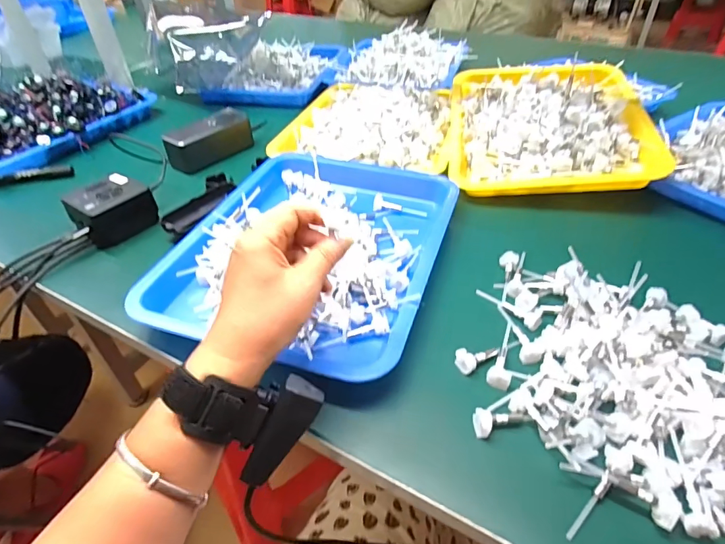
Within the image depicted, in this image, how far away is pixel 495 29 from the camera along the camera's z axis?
1.89 m

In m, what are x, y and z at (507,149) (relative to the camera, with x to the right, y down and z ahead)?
(0.197, -0.166, 0.593)

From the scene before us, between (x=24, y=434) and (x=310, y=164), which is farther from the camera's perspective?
(x=24, y=434)

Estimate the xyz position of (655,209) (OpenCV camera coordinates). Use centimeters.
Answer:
(36.8, -7.9, 54.8)

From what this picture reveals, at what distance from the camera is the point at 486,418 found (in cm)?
32.3

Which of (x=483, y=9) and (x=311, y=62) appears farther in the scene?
(x=483, y=9)

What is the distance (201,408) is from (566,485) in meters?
0.24

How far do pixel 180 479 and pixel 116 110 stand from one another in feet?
2.43

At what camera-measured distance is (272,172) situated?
0.59 metres

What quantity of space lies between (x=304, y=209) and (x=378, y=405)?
0.16 m

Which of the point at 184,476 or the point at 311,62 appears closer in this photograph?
the point at 184,476

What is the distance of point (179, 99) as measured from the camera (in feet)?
3.06

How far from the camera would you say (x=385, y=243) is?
0.49 meters

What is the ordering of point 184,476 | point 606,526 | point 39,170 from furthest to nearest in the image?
point 39,170
point 606,526
point 184,476

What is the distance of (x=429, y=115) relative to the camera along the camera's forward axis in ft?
2.33

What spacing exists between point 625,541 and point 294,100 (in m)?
0.83

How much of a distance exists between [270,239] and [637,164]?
0.48 meters

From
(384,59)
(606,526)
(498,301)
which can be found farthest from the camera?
(384,59)

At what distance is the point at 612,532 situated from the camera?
0.907 feet

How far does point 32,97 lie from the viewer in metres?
0.74

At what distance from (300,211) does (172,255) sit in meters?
0.20

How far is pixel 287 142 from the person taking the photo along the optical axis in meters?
0.67

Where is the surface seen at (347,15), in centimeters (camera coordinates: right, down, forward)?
(-7.8, -130.7, 222.2)
